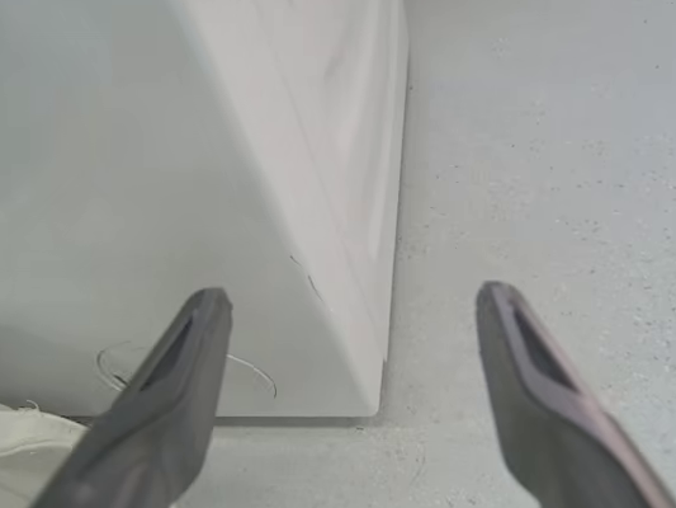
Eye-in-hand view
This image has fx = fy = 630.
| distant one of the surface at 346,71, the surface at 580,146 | surface at 580,146 |
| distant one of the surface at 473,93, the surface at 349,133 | surface at 473,93 |
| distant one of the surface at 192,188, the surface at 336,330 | surface at 336,330 |
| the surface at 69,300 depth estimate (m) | 0.321 |
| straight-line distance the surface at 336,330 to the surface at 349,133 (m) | 0.121 |
